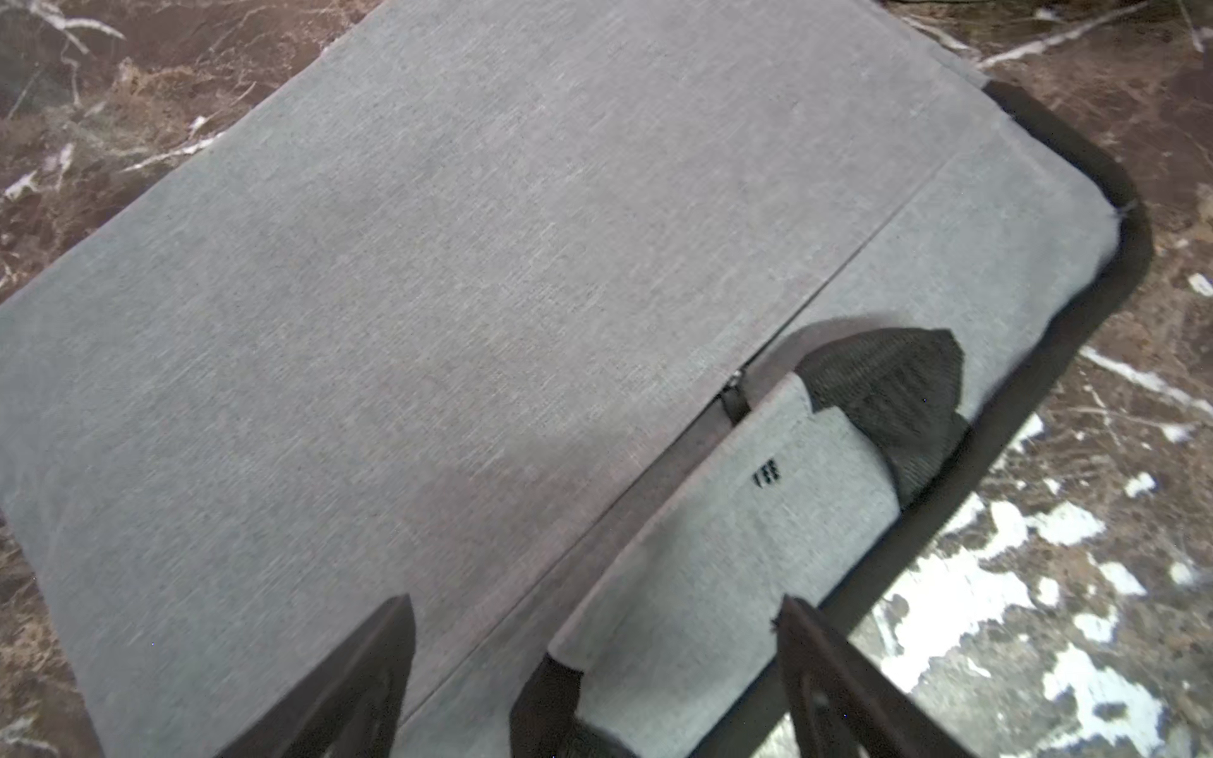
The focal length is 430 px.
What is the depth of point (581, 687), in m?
0.133
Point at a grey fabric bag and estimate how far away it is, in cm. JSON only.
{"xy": [368, 374], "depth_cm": 15.2}
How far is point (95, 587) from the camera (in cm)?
14.1
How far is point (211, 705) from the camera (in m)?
0.133
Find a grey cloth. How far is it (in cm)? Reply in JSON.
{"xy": [667, 638], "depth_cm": 13.5}
